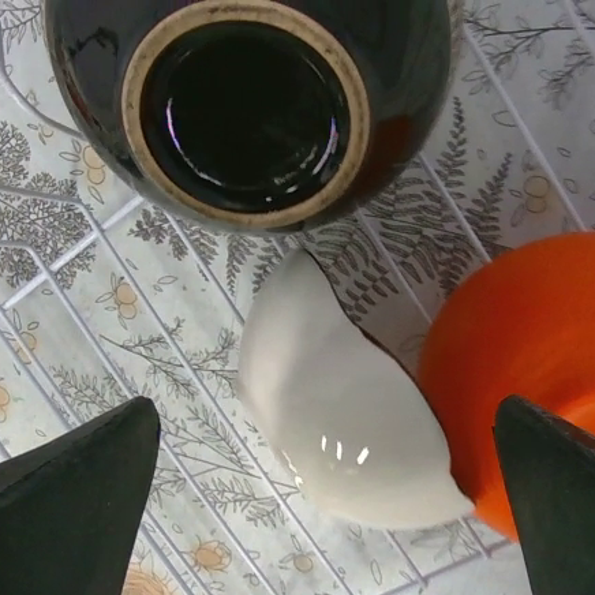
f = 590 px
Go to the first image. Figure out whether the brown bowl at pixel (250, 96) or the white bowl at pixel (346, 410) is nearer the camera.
The brown bowl
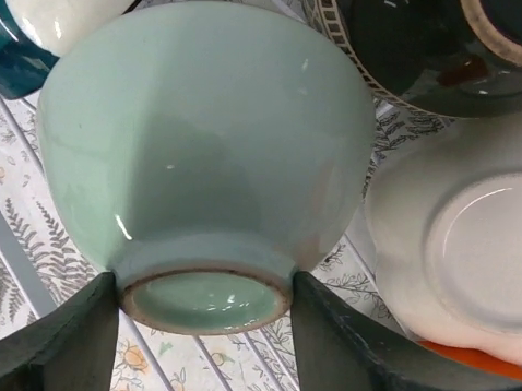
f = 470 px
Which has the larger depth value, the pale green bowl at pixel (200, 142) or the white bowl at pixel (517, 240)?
The white bowl
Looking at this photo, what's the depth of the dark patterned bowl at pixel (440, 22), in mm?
Roughly 112 millimeters
